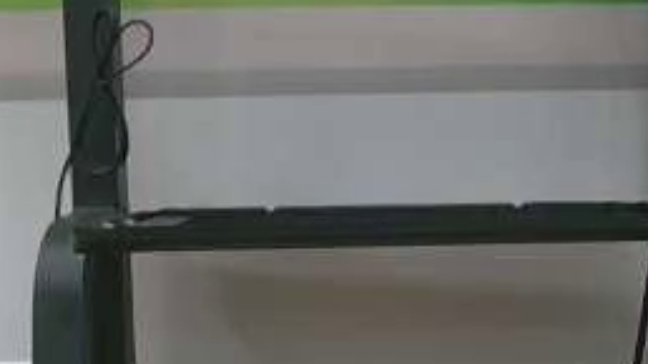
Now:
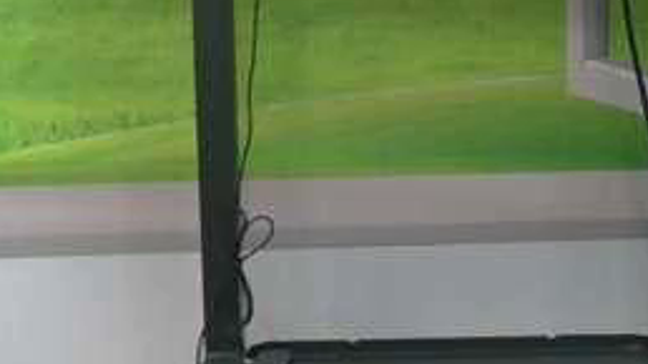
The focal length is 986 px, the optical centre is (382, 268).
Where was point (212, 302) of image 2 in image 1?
[75, 137]
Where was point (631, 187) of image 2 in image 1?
[619, 25]
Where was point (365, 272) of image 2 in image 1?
[287, 127]
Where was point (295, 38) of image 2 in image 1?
out of view
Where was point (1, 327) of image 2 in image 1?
out of view
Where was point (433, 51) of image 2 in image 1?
out of view
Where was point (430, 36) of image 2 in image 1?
out of view
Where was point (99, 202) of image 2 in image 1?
out of view
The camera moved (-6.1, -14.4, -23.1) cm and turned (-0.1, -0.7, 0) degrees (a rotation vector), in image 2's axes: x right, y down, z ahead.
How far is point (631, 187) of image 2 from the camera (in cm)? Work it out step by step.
In image 1: (619, 25)
Lens distortion: small
Without the rotation = (619, 25) rotated by (0.1, 0.7, 0) degrees = (632, 22)
Parallax in y = 22 - 187 = -165 px
Pixels from centre = 22 - 268 = -246 px
Depth = (focal length * move down - pixels from centre * move ahead) / parallax = (986 * (-14.4) - (-246) * (-23.1)) / (-165) = (-14198.4 - 5682.6) / (-165) = -19881 / (-165) = 120.5 cm
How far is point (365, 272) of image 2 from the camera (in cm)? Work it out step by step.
In image 1: (287, 127)
Lens distortion: small
Without the rotation = (287, 127) rotated by (0.1, 0.7, 0) degrees = (299, 125)
Parallax in y = 125 - 272 = -147 px
Pixels from centre = 125 - 268 = -143 px
Depth = (focal length * move down - pixels from centre * move ahead) / parallax = (986 * (-14.4) - (-143) * (-23.1)) / (-147) = (-14198.4 - 3303.3) / (-147) = -17501.7 / (-147) = 119.1 cm
